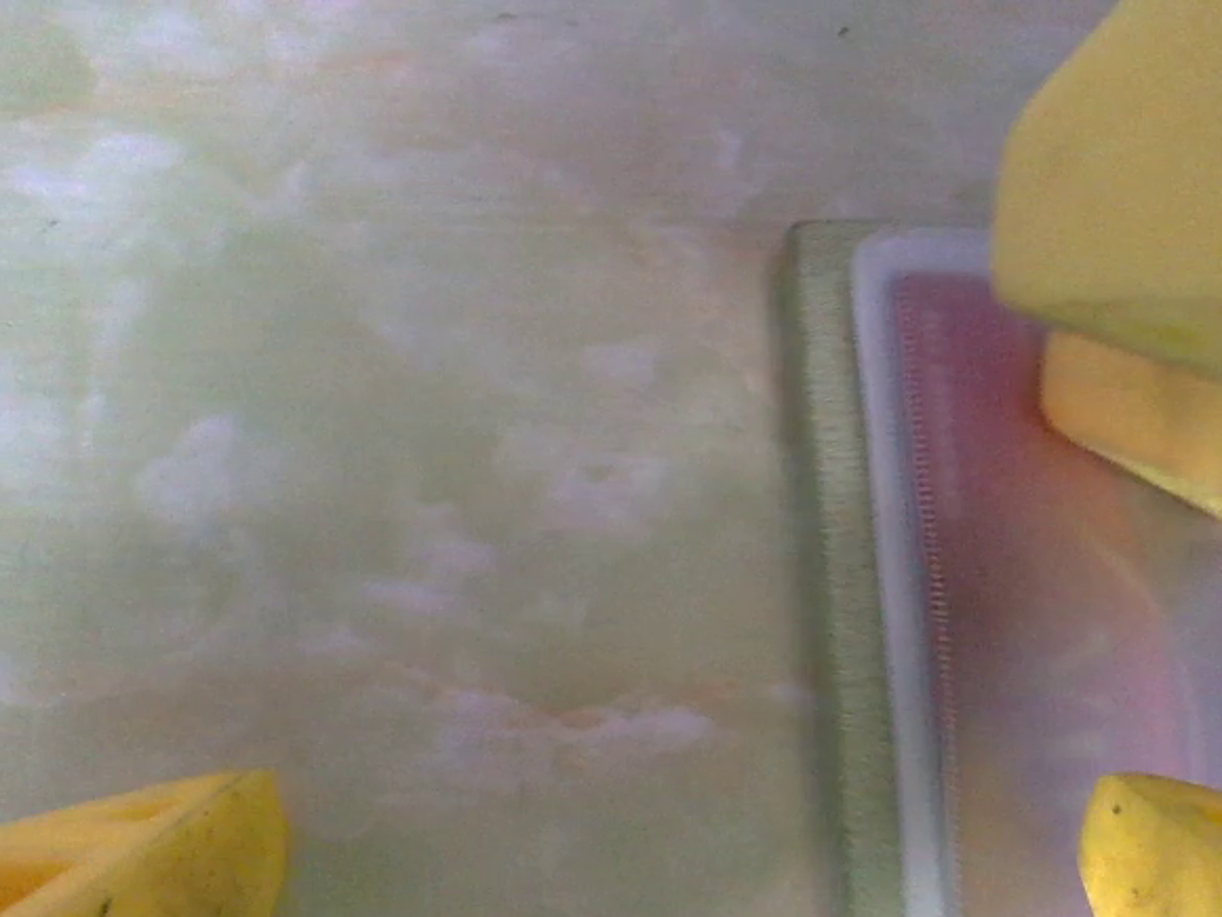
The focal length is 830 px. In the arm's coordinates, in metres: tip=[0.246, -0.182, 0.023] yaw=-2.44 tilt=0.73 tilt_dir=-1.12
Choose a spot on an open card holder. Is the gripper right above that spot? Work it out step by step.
Open card holder: pixel (909, 633)
Where the gripper would land: (662, 753)
Error right in the picture ≈ 0.034 m
Error up in the picture ≈ 0.016 m
Picture right, in the arm's axes = (cos(yaw), sin(yaw)) = (cos(-2.44), sin(-2.44)) = (-0.764, -0.645)
Picture up, in the arm's axes = (-sin(yaw), cos(yaw)) = (0.645, -0.764)
Move = error right * picture right + error up * picture up = 0.034 * (-0.764, -0.645) + 0.016 * (0.645, -0.764) = (-0.016, -0.034) m
New position = tip + move = (0.246, -0.182) + (-0.016, -0.034) = (0.230, -0.216) m
Distance to move = sqrt((-0.016)^2 + (-0.034)^2) = 0.038 m
Lined up (within 0.02 m)? 0.038 >= 0.02, so no
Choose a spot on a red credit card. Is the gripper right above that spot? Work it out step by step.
Red credit card: pixel (1052, 696)
Where the gripper would land: (662, 753)
Error right in the picture ≈ 0.055 m
Error up in the picture ≈ 0.007 m
Picture right, in the arm's axes = (cos(yaw), sin(yaw)) = (cos(-2.44), sin(-2.44)) = (-0.764, -0.645)
Picture up, in the arm's axes = (-sin(yaw), cos(yaw)) = (0.645, -0.764)
Move = error right * picture right + error up * picture up = 0.055 * (-0.764, -0.645) + 0.007 * (0.645, -0.764) = (-0.038, -0.041) m
New position = tip + move = (0.246, -0.182) + (-0.038, -0.041) = (0.208, -0.223) m
Distance to move = sqrt((-0.038)^2 + (-0.041)^2) = 0.056 m
Lined up (within 0.02 m)? 0.056 >= 0.02, so no
